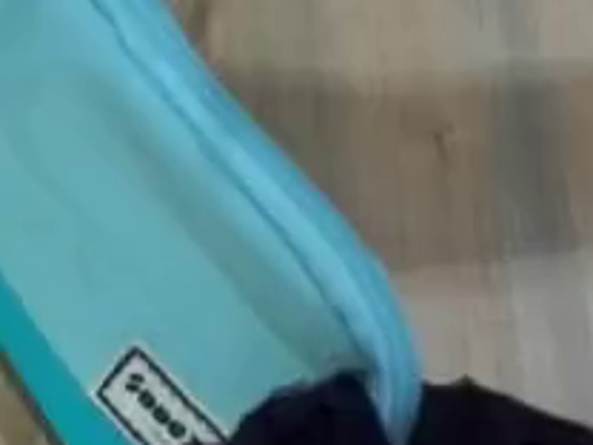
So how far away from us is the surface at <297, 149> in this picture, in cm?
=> 33.3 cm
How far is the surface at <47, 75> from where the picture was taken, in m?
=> 0.218 m
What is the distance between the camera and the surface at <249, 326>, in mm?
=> 208 mm
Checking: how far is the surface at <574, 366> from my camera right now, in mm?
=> 311 mm
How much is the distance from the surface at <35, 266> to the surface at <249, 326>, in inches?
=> 2.0 in
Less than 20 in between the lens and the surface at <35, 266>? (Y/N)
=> Y
